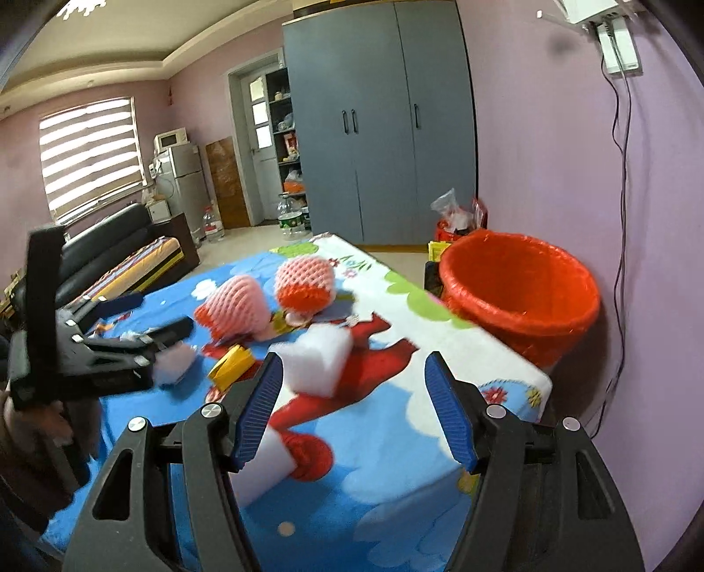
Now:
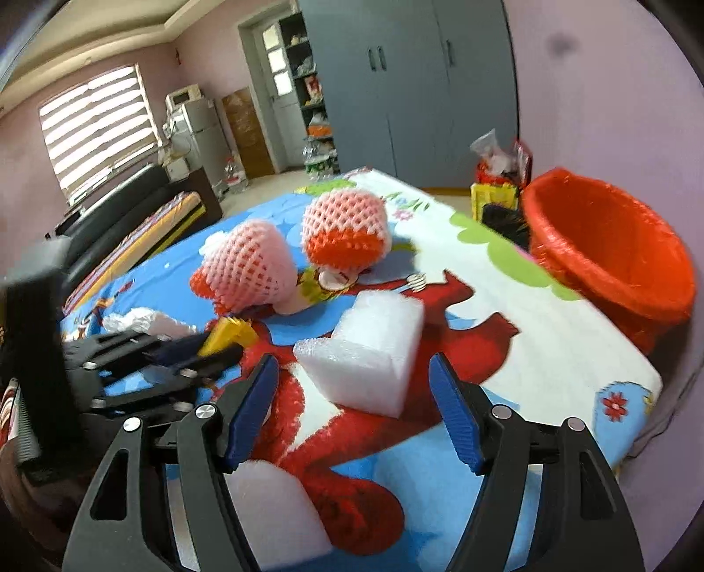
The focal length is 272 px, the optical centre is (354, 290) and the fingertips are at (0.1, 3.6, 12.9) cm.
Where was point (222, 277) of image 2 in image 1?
[220, 312]
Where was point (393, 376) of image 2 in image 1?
[329, 376]
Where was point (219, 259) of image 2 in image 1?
[219, 299]
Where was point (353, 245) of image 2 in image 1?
[308, 295]
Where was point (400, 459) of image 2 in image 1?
[331, 422]
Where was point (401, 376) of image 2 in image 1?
[335, 376]
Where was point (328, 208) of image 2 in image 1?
[293, 269]
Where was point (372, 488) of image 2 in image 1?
[313, 439]
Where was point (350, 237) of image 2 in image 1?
[307, 289]
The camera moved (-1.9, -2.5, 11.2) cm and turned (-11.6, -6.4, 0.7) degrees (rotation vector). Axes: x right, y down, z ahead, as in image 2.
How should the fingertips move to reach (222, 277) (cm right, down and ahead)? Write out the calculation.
Same point in image 1: (220, 312)
Lens distortion: too large to triangulate
Estimated depth ~ 21.4 cm
Right of the camera ~ -11.3 cm
Down from the camera ~ -1.0 cm
Offset = (right, down, depth) - fingertips = (-11.3, -1.0, 21.4) - (0.1, 3.6, 12.9) = (-11.4, -4.6, 8.5) cm
Between the fingers? no
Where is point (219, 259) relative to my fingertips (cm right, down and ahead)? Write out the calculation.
Same point in image 1: (219, 299)
Lens distortion: too large to triangulate
Estimated depth ~ 21.3 cm
Right of the camera ~ -11.7 cm
Down from the camera ~ -2.6 cm
Offset = (right, down, depth) - fingertips = (-11.7, -2.6, 21.3) - (0.1, 3.6, 12.9) = (-11.8, -6.2, 8.4) cm
Between the fingers? no
